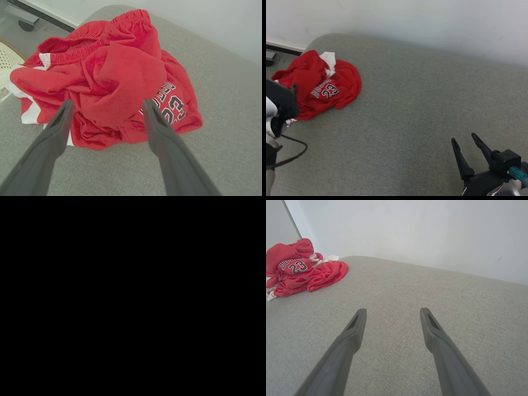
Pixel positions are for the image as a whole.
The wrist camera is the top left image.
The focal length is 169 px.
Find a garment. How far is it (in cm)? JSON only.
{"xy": [109, 64], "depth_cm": 16.0}
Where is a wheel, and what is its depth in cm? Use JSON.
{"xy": [26, 27], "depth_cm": 75.1}
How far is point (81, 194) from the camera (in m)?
0.21
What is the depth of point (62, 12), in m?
0.72
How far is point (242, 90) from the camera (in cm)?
30.6
